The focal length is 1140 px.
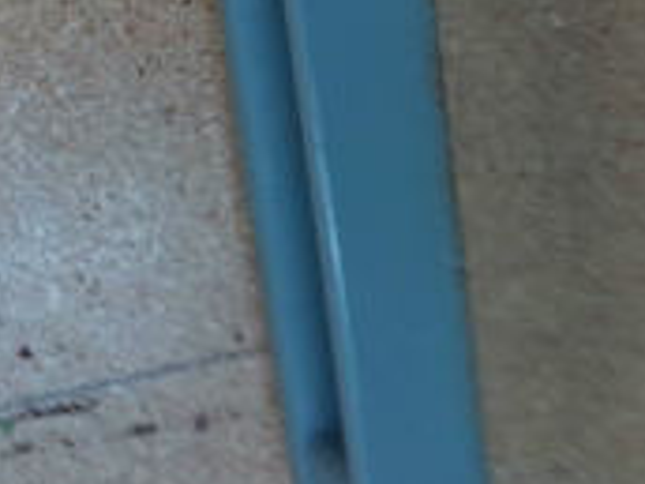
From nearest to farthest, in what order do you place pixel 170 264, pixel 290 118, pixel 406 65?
pixel 406 65
pixel 290 118
pixel 170 264

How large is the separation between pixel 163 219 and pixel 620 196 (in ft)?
0.342

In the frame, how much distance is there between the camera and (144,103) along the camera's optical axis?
23.5 centimetres

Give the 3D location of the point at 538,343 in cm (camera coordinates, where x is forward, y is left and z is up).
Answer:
(26.4, -5.0, -2.3)

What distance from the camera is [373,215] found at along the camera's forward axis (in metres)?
0.183

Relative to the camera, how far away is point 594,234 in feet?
0.859

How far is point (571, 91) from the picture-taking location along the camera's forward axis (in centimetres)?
25.4

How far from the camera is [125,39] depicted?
9.13 inches

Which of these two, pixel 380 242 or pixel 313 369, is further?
pixel 313 369

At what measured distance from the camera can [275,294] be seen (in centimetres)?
22.5

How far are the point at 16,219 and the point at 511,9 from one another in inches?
4.46

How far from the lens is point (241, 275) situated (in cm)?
24.7

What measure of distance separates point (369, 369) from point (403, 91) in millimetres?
46

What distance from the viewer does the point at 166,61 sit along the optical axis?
0.769 feet

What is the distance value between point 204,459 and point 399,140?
0.102m

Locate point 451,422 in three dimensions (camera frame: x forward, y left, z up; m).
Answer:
(0.193, -0.022, -0.030)

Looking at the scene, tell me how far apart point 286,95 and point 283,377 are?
56 millimetres

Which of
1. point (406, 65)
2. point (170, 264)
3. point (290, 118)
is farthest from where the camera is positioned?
point (170, 264)

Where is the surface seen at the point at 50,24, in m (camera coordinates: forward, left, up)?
(0.228, 0.054, 0.043)

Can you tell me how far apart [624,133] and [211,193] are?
95mm

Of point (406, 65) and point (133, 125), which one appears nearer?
point (406, 65)

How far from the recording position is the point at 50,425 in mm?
244

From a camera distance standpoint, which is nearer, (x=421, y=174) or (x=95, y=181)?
(x=421, y=174)
